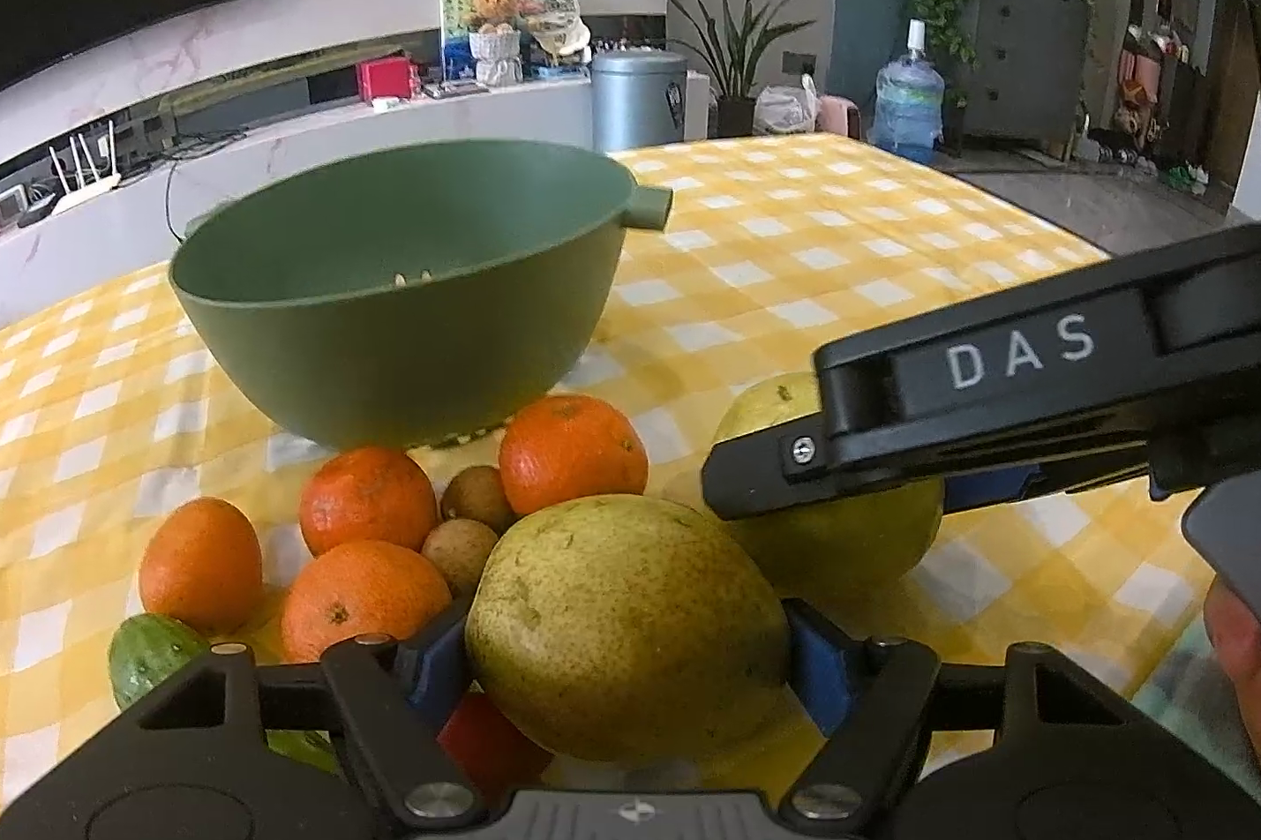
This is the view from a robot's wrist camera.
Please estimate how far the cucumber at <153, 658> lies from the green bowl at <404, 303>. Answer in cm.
12
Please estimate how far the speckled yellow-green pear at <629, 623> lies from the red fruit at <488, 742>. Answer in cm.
5
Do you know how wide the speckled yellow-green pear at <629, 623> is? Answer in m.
0.06
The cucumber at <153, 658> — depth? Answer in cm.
13
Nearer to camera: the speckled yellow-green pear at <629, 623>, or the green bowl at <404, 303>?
speckled yellow-green pear
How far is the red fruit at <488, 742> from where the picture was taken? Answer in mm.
134
